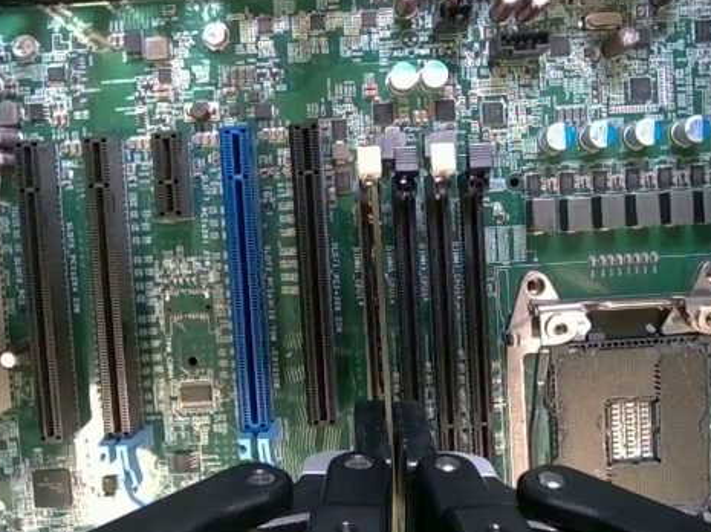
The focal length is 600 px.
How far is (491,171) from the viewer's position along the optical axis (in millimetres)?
186

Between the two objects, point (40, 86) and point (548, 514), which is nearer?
point (548, 514)

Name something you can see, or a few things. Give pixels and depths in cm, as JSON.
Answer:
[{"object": "empty processor socket", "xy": [632, 401], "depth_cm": 19.0}, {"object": "ram", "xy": [387, 341], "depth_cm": 18.6}]

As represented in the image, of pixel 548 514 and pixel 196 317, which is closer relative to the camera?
pixel 548 514

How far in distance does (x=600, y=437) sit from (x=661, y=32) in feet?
0.42

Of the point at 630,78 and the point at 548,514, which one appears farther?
the point at 630,78

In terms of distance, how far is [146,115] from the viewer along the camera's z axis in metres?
0.18

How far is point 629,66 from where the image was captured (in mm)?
186

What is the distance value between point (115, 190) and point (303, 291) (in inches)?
2.55

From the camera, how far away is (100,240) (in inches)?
7.00

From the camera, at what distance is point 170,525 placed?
0.291 ft

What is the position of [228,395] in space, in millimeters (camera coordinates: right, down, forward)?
(-40, 41, 189)

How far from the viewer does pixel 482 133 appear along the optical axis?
0.609 ft

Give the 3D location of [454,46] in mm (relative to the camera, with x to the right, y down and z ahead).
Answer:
(30, -67, 184)

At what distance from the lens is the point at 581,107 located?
0.609 ft

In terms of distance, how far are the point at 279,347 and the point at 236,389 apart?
0.74 inches

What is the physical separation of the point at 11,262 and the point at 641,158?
19.9 centimetres

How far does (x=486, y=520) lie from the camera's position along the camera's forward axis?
0.301 feet
